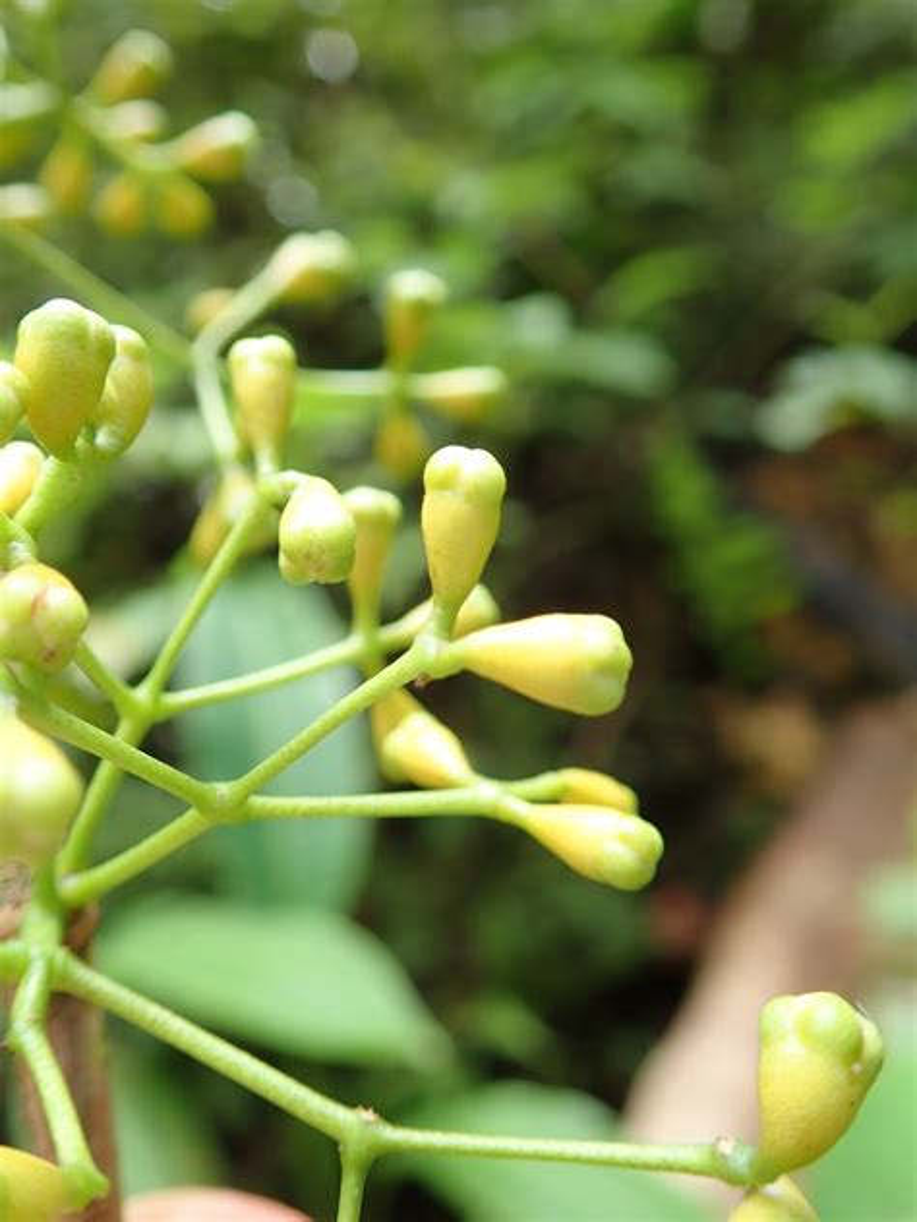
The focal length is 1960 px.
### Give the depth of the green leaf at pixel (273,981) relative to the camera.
30.2 cm.

